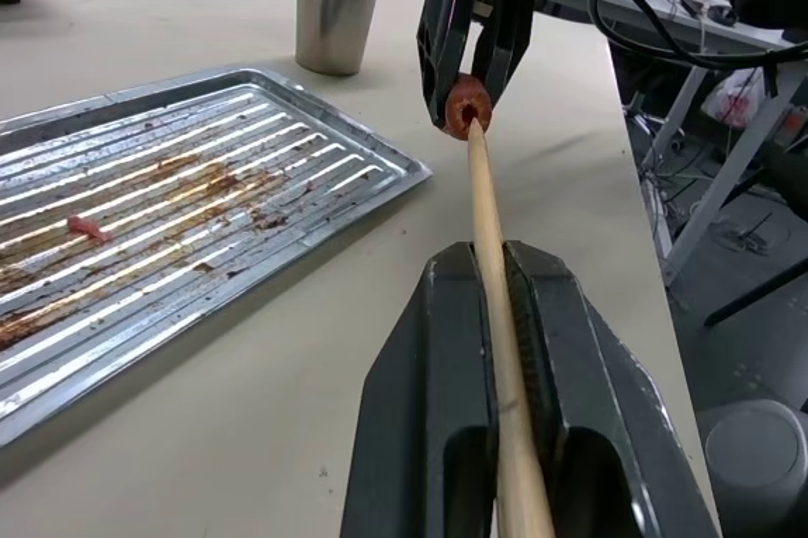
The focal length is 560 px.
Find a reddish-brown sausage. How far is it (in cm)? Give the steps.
Position in the image: (468, 101)
Edge pixels: (446, 105), (490, 108)
Size in the image = sqrt((490 - 446)**2 + (108 - 105)**2) = 44 px
True size ~ 1.5 cm
Depth = focal length * true size / size in the image = 560 * 1.5 / 44 = 19.1 cm
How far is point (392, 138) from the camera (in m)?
0.33
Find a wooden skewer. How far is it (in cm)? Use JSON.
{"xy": [524, 516], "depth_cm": 6.1}
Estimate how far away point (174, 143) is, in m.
0.27
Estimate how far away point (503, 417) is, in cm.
6.7
